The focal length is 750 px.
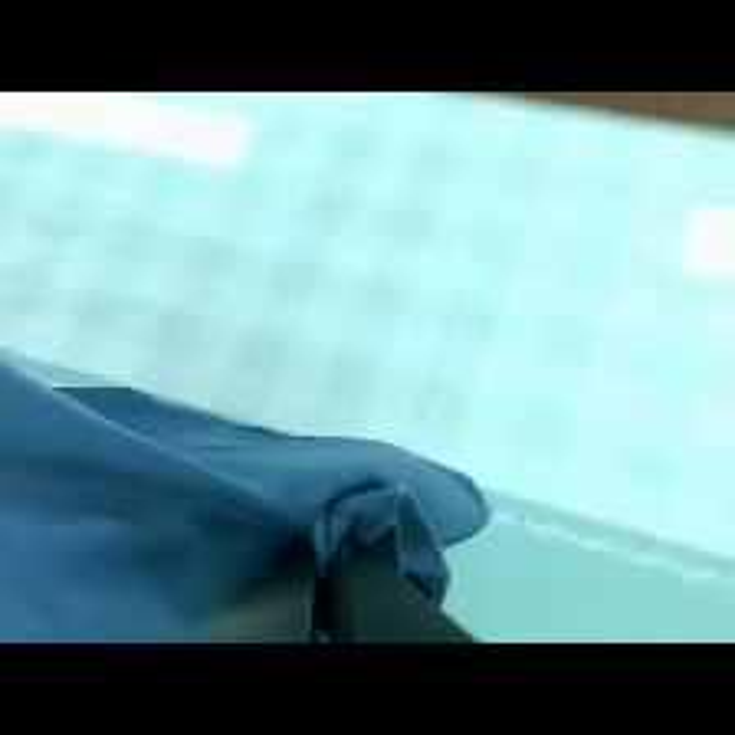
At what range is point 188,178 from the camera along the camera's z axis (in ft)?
2.275

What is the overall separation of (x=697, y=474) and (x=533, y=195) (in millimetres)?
262

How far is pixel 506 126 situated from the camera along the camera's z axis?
0.659 meters

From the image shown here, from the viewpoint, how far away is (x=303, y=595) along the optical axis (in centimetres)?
15.3

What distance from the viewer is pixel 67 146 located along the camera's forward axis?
72.6 centimetres

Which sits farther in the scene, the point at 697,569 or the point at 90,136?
the point at 90,136

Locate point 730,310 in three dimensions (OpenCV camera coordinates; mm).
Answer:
(315, -75, 578)

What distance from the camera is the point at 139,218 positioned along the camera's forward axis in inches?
27.07

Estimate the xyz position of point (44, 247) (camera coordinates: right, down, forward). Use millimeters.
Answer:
(-253, -148, 693)

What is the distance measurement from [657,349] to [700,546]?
15.1 cm

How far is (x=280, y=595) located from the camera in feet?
0.494

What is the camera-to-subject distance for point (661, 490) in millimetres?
542

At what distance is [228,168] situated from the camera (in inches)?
27.17

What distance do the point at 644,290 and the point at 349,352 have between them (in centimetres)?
23.8

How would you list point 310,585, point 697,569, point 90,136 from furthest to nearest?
point 90,136 > point 697,569 > point 310,585

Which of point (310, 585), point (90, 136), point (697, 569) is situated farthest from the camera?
point (90, 136)

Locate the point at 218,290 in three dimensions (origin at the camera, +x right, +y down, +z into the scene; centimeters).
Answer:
(-8.7, -10.2, 65.1)

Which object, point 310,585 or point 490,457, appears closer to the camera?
point 310,585

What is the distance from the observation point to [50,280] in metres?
0.680

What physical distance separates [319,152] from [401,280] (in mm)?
151

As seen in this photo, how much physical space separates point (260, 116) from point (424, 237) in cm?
20.2
